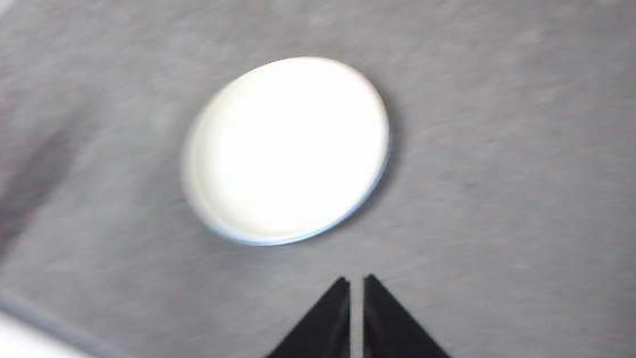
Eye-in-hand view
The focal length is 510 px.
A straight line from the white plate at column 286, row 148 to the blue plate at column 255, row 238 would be 10.5 cm long.
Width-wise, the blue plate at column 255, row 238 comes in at 23.1 cm.
